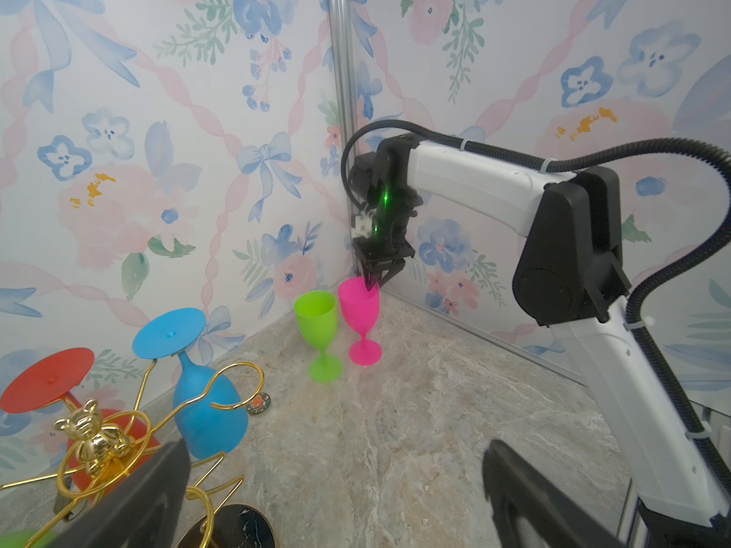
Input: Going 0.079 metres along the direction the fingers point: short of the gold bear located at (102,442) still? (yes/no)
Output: yes
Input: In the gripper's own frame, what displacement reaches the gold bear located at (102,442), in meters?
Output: left 0.178 metres, down 0.123 metres, forward 0.102 metres
